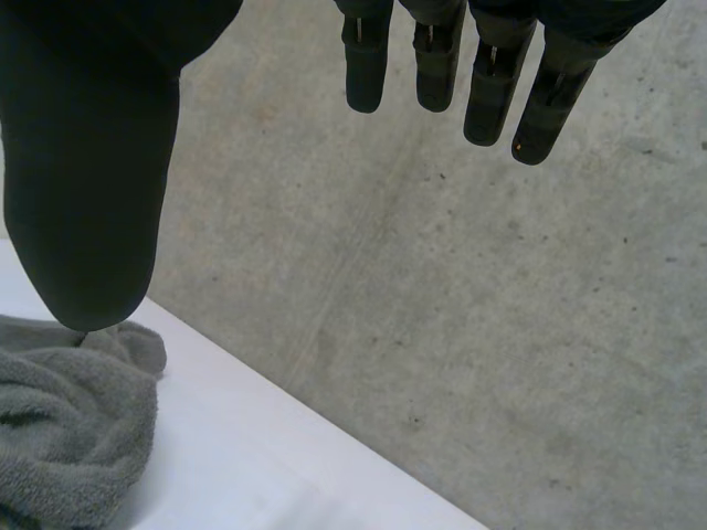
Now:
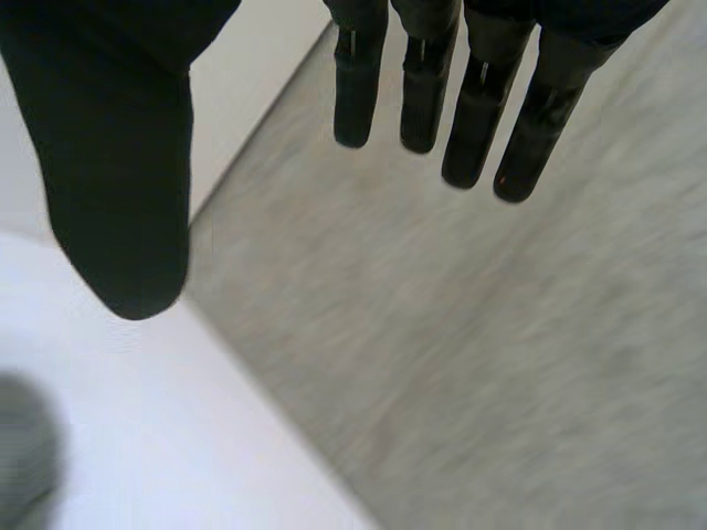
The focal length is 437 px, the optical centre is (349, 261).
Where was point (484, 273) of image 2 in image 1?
[388, 180]
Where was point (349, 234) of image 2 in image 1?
[257, 166]
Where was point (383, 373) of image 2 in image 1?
[313, 289]
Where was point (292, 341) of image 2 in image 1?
[221, 280]
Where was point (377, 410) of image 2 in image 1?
[313, 323]
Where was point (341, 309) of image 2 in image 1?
[263, 239]
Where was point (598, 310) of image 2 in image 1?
[488, 195]
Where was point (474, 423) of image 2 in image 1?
[400, 314]
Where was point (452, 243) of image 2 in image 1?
[355, 157]
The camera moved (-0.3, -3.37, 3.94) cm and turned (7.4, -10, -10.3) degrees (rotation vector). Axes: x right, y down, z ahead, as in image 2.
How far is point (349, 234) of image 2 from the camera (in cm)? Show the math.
In image 1: (257, 166)
Lens distortion: small
With the camera's turn undone = (257, 166) rotated by (-7.4, 10, 10.3) degrees = (348, 217)
Disparity in y = 217 − 234 = -17 px
Pixels from centre = 217 − 261 = -44 px
Depth = (focal length × move down − pixels from centre × move ahead) / disparity = (437 × (-3.37) − (-44) × 3.94) / (-17) = (-1472.69 − (-173.36)) / (-17) = -1299.33 / (-17) = 76.4 cm
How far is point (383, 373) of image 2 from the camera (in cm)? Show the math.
In image 1: (313, 289)
Lens distortion: small
With the camera's turn undone = (313, 289) rotated by (-7.4, 10, 10.3) degrees = (380, 346)
Disparity in y = 346 − 373 = -27 px
Pixels from centre = 346 − 261 = 85 px
Depth = (focal length × move down − pixels from centre × move ahead) / disparity = (437 × (-3.37) − 85 × 3.94) / (-27) = (-1472.69 − 334.9) / (-27) = -1807.59 / (-27) = 66.9 cm
